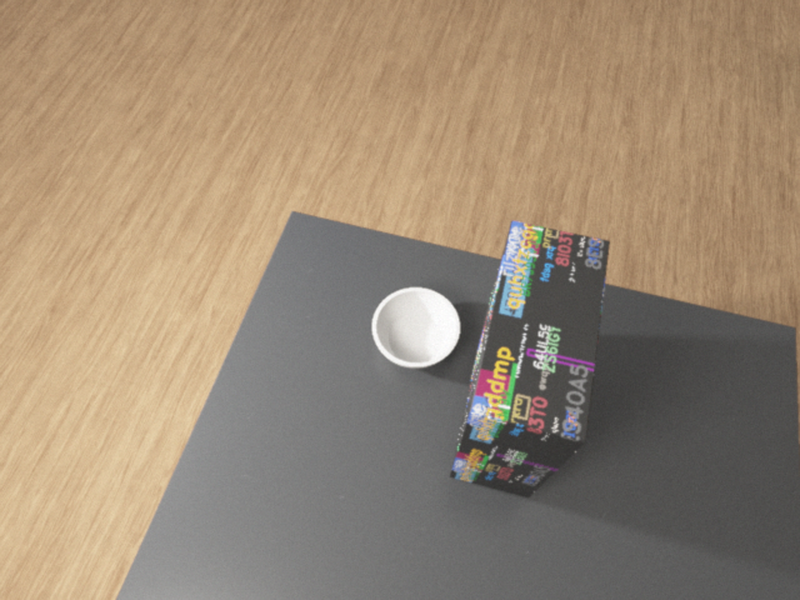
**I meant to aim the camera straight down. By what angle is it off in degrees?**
About 28°

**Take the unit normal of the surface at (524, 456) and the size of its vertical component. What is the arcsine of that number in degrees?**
About 0°

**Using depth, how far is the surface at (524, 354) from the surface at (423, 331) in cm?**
About 22.0 centimeters

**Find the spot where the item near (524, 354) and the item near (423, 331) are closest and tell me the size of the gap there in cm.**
About 2.1 centimeters

